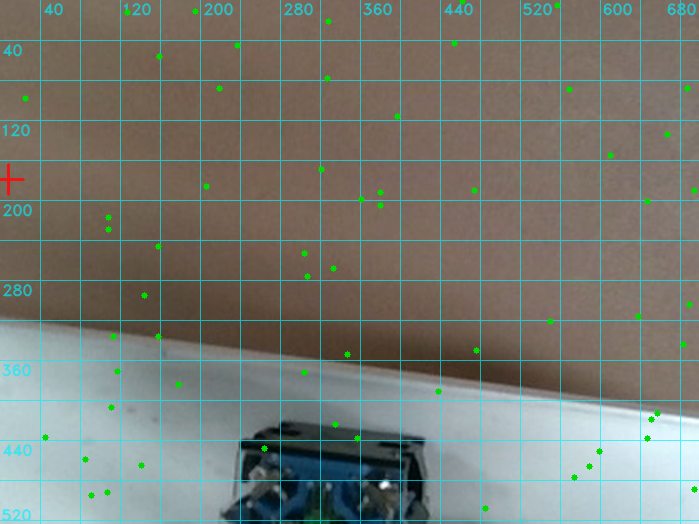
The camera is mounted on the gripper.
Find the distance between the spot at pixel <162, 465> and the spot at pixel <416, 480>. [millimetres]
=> 72 mm
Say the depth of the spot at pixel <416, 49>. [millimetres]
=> 312 mm
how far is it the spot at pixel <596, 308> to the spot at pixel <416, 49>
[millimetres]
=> 122 mm
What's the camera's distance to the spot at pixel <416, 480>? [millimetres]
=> 175 mm
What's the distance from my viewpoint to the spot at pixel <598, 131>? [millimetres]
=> 298 mm
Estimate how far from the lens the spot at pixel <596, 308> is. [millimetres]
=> 299 mm
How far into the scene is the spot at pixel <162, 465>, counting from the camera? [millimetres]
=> 207 mm
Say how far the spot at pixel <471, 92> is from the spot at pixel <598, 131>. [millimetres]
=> 50 mm
